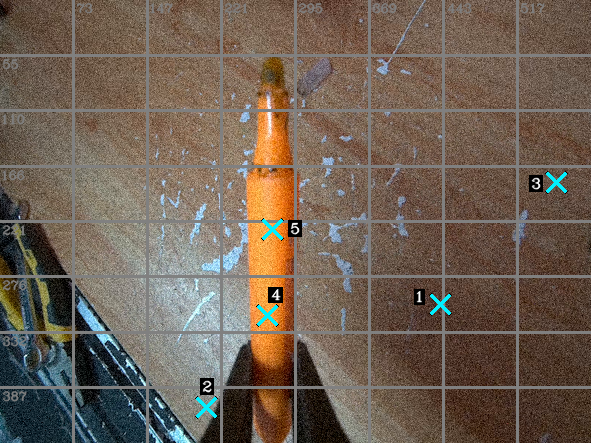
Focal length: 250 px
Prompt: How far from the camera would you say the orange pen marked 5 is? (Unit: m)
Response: 0.06 metres

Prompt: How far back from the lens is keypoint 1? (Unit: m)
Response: 0.21 metres

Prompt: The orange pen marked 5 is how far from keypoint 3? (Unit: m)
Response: 0.27 metres

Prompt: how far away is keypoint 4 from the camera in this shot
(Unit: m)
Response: 0.07 metres

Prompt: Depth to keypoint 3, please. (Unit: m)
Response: 0.22 metres

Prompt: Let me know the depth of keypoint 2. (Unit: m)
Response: 0.20 metres

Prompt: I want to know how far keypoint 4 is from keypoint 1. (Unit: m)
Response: 0.19 metres

